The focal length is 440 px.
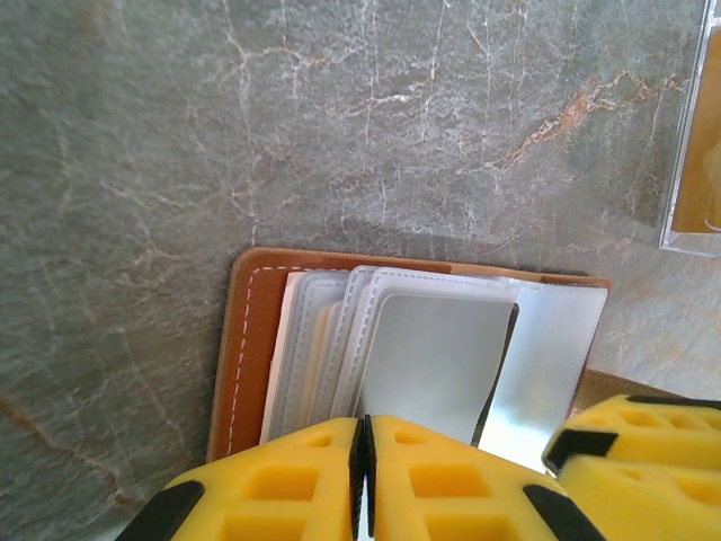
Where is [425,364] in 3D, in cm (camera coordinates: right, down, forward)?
(1.6, 2.2, 10.3)

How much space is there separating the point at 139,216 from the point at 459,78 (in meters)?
0.073

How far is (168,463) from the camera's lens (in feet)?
0.272

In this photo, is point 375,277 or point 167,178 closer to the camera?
point 167,178

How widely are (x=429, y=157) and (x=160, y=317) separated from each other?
0.065 m

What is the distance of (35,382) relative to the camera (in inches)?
2.55

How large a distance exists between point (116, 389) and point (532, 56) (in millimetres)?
119

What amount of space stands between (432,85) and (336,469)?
0.253 feet

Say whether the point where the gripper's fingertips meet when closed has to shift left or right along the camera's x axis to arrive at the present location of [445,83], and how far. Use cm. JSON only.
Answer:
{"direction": "right", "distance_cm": 1.9}

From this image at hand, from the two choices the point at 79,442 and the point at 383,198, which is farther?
the point at 383,198

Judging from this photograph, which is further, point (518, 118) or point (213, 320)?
point (518, 118)

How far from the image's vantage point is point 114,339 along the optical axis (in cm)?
7.0

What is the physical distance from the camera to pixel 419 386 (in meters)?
0.104

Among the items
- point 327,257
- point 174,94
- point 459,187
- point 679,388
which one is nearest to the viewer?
point 174,94

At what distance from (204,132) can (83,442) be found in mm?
54

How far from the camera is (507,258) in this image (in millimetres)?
133

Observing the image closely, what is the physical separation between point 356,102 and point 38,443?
78mm

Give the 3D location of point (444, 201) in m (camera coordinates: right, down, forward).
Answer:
(0.022, -0.017, 0.108)

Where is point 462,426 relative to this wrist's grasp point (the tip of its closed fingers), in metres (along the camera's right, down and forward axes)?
(0.028, 0.007, 0.026)

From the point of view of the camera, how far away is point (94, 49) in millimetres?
57

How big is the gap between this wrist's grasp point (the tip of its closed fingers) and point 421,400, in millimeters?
19

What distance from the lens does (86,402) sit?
0.230 feet

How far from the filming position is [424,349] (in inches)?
3.98

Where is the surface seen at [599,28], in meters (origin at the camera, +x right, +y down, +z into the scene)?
(0.071, -0.070, 0.127)

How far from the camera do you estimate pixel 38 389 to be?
6.5cm

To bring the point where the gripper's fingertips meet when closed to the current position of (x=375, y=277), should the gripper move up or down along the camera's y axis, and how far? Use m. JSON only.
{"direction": "up", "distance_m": 0.033}

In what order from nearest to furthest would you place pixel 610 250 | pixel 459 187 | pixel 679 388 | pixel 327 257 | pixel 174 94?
pixel 174 94, pixel 327 257, pixel 459 187, pixel 610 250, pixel 679 388
